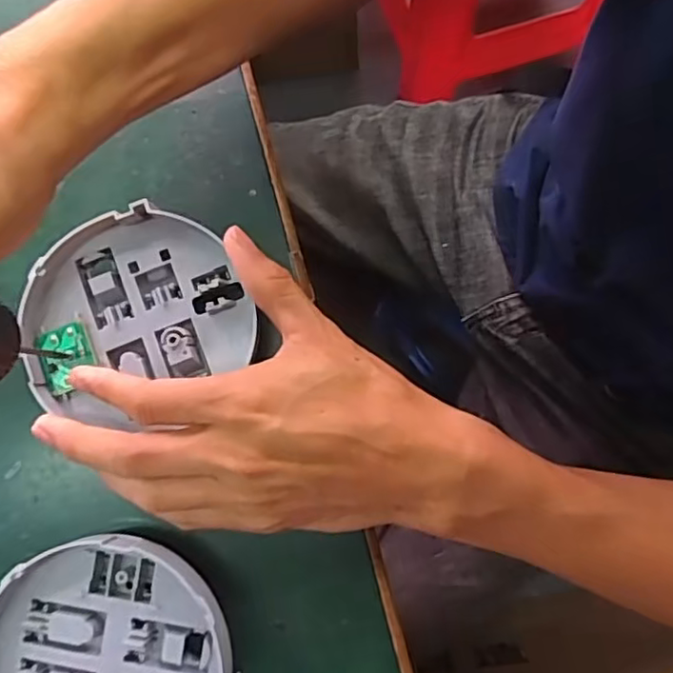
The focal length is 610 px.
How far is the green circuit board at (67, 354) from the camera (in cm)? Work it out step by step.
Opposite edges: (52, 329), (72, 393)
Physical span ≈ 3.1 cm
Span in the image = sqrt((72 - 52)^2 + (393 - 329)^2) = 67 px
Depth = focal length * physical span / span in the image = 610 * 3.1 / 67 = 28.2 cm
